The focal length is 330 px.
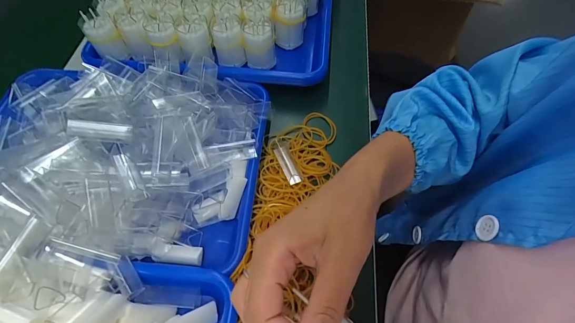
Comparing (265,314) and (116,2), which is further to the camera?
(116,2)

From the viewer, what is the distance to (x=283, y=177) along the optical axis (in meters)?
0.36

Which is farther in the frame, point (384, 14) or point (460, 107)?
point (384, 14)

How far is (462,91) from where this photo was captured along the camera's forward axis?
0.986ft

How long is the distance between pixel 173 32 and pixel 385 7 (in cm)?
60.8

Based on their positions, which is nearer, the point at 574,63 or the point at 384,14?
the point at 574,63

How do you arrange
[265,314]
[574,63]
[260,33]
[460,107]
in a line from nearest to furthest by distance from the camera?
1. [265,314]
2. [574,63]
3. [460,107]
4. [260,33]

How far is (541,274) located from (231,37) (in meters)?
0.39

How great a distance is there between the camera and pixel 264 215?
33.4 centimetres

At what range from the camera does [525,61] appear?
0.28m

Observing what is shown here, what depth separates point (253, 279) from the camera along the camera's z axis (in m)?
0.19

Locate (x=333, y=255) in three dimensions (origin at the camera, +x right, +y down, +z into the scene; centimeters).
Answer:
(2.6, 5.5, 19.1)

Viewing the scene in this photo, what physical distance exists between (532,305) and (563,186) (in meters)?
0.08

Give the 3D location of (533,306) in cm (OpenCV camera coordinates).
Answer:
(15.4, 9.1, 20.6)

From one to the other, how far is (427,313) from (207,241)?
9.28 inches

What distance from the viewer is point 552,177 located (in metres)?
0.22

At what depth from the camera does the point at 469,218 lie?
0.912 ft

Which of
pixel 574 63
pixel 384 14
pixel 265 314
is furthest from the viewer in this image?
pixel 384 14

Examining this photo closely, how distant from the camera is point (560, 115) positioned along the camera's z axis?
0.24 meters

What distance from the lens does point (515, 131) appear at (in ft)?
0.90

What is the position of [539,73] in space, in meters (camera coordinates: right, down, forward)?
(0.194, -0.067, 0.253)

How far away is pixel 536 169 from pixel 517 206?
29mm

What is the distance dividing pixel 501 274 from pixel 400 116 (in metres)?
0.14
